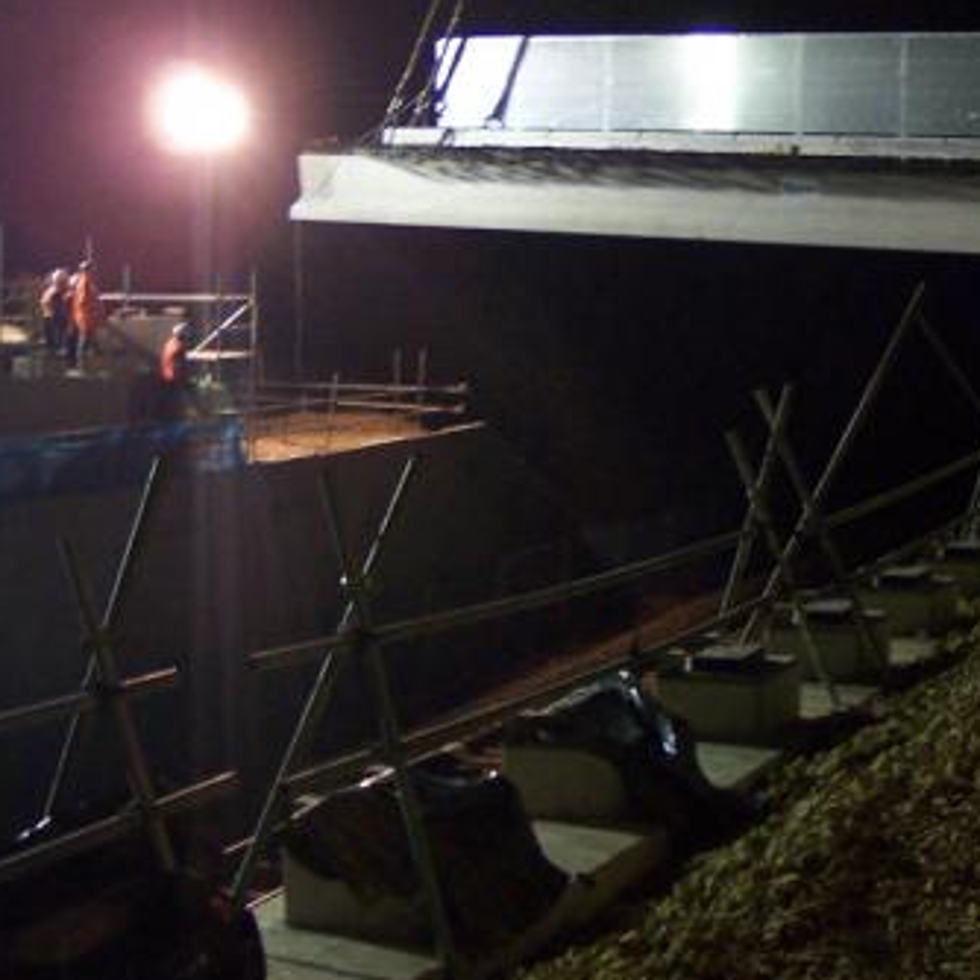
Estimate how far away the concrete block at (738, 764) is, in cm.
849.2
